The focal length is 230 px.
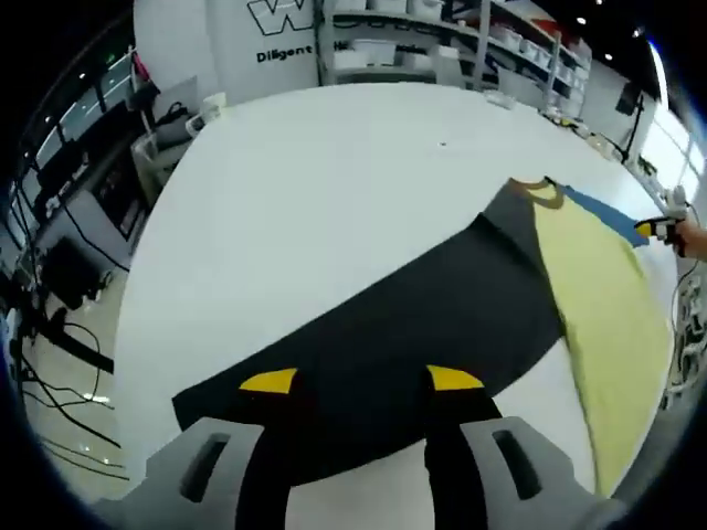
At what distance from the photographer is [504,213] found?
0.232 metres

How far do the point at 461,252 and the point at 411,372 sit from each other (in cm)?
12.0

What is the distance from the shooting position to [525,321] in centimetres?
15.5

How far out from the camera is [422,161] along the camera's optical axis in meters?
0.298

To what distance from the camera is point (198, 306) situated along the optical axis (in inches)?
6.62

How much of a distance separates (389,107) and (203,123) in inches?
62.94

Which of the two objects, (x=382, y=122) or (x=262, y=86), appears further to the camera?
(x=262, y=86)

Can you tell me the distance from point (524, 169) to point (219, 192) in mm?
489

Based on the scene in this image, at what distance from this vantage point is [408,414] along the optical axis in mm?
115

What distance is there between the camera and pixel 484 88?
1663 millimetres

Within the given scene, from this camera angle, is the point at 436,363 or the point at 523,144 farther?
the point at 523,144

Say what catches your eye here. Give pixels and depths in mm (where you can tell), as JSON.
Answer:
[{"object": "wide white worktop", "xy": [331, 188], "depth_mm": 258}, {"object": "pale yellow body panel", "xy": [608, 299]}]

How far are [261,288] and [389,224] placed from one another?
0.428 ft

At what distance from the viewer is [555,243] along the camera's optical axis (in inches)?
8.09

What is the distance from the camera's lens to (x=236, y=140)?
37.5 centimetres

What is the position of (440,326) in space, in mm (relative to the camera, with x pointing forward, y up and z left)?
(158, -44, -59)

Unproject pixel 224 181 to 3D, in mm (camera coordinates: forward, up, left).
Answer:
(281, 118, 190)

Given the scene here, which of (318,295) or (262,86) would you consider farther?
(262,86)
